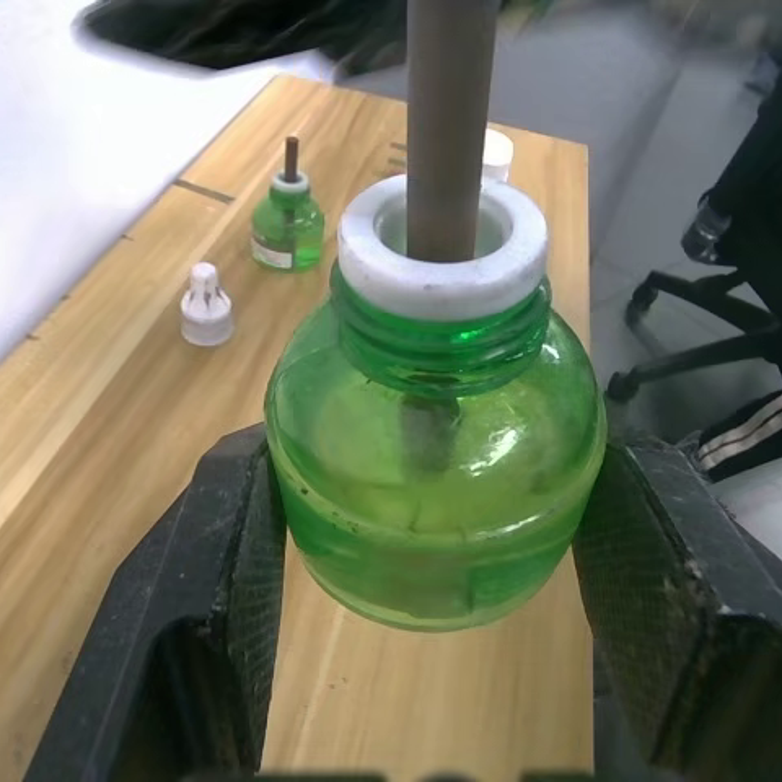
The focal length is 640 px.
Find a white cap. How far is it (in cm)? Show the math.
Position in the image: (206, 305)
Edges: (207, 263), (207, 346)
Apparent size = 346 − 263 = 83 px
Physical size ≈ 4.3 cm
Depth = focal length × physical size ÷ apparent size = 640 × 4.3 ÷ 83 = 33.2 cm
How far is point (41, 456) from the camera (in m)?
0.275
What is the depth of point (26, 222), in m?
0.318
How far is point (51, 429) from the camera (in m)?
0.287
